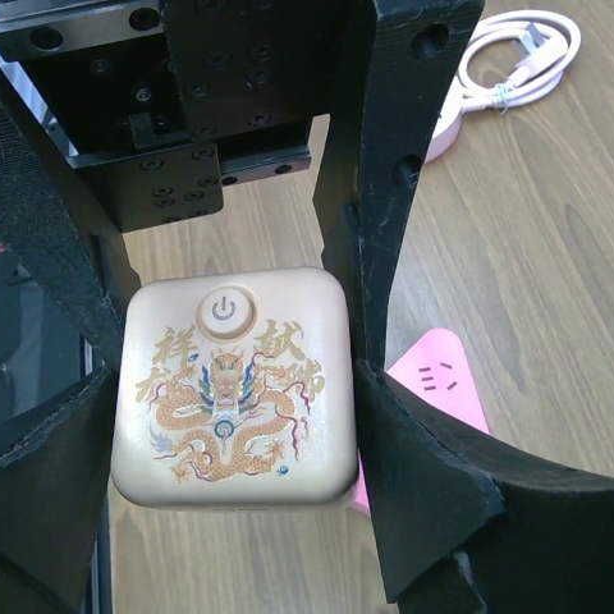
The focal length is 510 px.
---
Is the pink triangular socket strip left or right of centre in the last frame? right
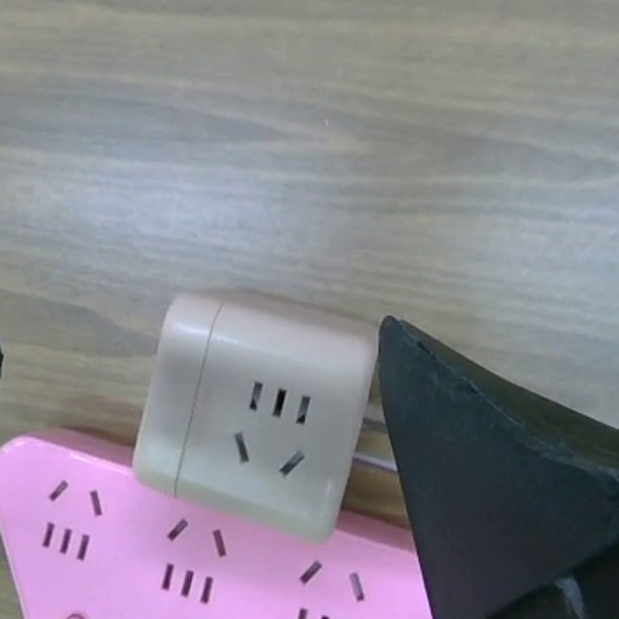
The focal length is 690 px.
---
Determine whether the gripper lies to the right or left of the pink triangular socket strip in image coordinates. right
